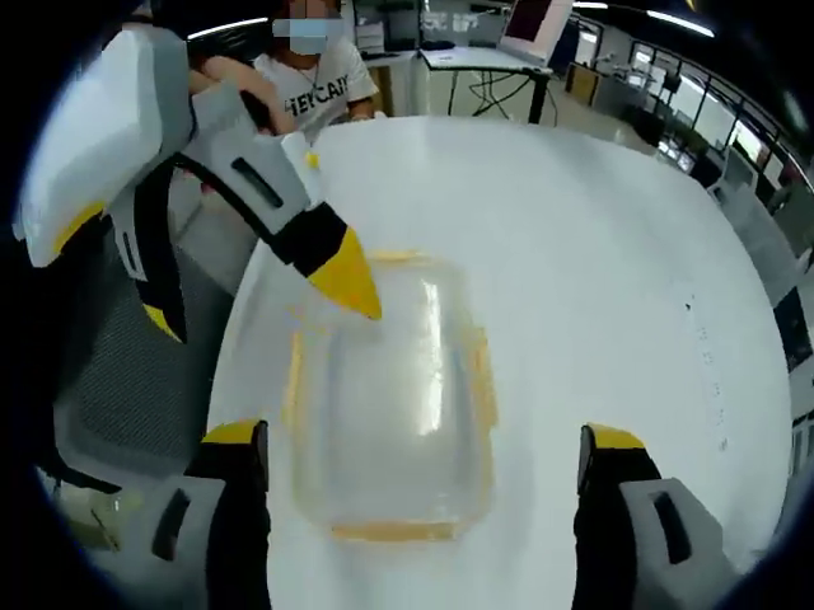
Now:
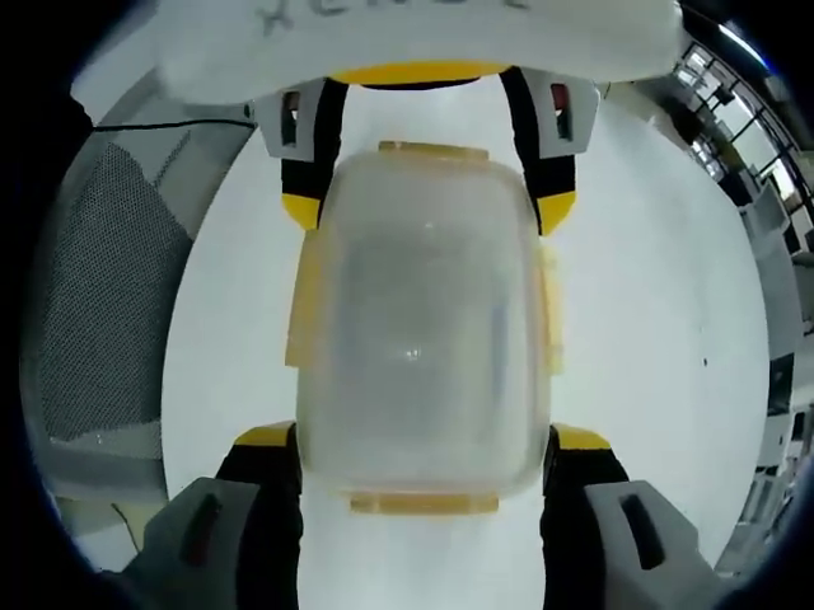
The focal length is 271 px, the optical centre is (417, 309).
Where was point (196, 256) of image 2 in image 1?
[247, 285]
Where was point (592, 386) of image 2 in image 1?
[575, 333]
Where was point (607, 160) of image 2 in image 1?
[556, 176]
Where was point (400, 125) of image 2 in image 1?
[394, 182]
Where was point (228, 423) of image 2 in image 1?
[279, 405]
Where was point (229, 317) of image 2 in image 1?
[282, 322]
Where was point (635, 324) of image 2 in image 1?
[602, 285]
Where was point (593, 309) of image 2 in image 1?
[560, 279]
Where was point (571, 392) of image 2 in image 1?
[558, 338]
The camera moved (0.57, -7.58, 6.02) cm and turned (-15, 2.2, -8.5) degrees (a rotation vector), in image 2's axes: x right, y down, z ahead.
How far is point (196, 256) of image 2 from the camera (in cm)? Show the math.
In image 1: (247, 285)
Lens distortion: too large to triangulate
Depth by eye ≈ 18.4 cm
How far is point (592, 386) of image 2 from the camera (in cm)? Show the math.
In image 1: (575, 333)
Lens distortion: too large to triangulate
Depth by eye ≈ 17.3 cm
